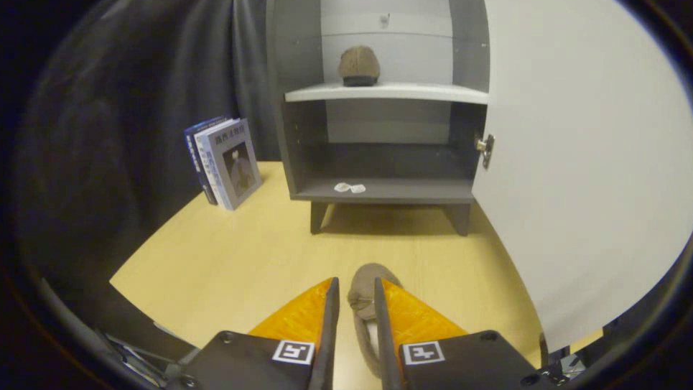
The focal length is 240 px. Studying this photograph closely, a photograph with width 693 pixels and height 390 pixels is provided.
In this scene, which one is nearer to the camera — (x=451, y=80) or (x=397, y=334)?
(x=397, y=334)

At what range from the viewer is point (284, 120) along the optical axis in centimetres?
35.4

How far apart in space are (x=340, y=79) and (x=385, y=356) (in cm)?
63.9

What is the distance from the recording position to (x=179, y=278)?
0.38 m

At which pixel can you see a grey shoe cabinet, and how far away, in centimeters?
[301, 29], 34.9 centimeters

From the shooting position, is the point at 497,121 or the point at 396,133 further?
the point at 396,133

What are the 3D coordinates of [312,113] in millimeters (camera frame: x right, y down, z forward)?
(-78, -203, 484)

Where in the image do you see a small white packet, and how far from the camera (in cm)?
(347, 187), 43.0 cm

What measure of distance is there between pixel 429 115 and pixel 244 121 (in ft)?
1.69

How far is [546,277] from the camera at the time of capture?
16.3cm

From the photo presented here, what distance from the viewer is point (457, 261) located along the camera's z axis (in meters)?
0.39

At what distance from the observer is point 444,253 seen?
41.2 centimetres

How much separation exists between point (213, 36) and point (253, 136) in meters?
0.56

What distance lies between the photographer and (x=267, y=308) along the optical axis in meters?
0.34

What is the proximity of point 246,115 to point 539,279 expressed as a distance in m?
1.04

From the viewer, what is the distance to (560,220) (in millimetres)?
154

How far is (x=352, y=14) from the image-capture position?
429mm

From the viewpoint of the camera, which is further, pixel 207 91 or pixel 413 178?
pixel 207 91

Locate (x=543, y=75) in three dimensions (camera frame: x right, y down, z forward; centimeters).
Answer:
(20.1, -14.2, 14.6)
